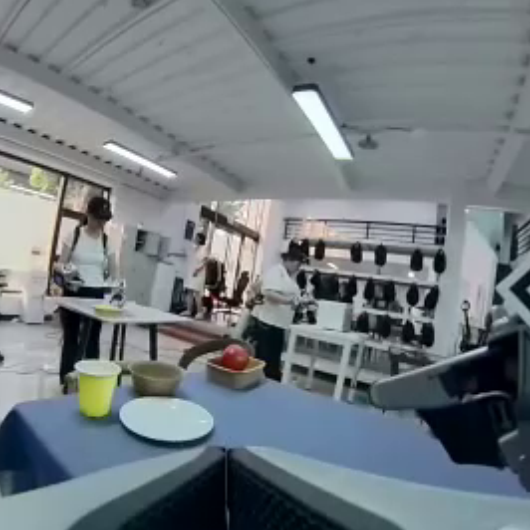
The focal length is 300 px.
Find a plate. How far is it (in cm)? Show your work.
Pixel: (168, 421)
Endpoints: (122, 420), (212, 420)
Size in pixels = 212 - 122 = 90 px
True size ~ 14.5 cm
Distance from the camera = focal length * true size / size in pixels = 300 * 14.5 / 90 = 48.3 cm
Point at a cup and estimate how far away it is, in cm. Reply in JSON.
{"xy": [96, 377], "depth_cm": 42.8}
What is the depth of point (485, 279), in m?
4.571
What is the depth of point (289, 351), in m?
2.634
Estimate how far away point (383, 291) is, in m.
3.346
